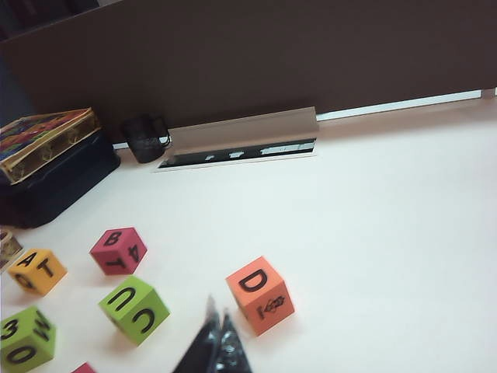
To get my fingers lined up with the orange block located at x=260, y=294, which way and how far do I move sideways? Use a full sentence. The left-right offset of the orange block located at x=260, y=294 with respect to the end effector is 1.3 centimeters right.
tcp to the orange block located at x=260, y=294 along the approach axis, how far
Use a full sentence. The fingertips would draw level with the orange block located at x=260, y=294 after a forward move of 19.0 centimeters.
